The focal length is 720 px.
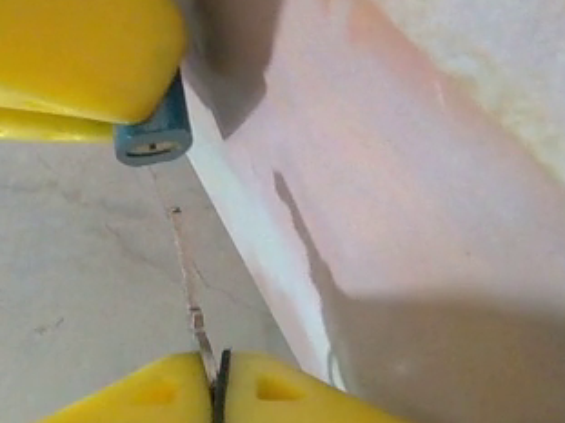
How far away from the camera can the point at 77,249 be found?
0.752ft

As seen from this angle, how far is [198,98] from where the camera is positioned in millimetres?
128

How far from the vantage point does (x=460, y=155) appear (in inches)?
2.47

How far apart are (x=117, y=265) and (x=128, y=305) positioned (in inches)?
0.58

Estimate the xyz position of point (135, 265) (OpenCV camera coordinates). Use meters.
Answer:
(-0.046, 0.017, 0.220)

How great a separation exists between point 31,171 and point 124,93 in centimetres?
18.2

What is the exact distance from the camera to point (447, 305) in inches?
2.85

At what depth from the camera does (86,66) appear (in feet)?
0.258

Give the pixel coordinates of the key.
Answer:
(198, 316)

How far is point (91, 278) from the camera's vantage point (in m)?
0.222

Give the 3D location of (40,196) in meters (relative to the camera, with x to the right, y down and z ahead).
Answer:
(-0.085, -0.005, 0.245)

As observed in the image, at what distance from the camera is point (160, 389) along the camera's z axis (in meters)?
0.084

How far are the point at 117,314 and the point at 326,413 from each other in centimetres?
14.6

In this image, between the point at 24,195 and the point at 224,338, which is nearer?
the point at 224,338

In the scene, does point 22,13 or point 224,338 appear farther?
point 224,338

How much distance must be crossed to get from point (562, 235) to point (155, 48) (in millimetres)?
53

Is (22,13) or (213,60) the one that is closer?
(22,13)

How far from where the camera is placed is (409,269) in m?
0.078
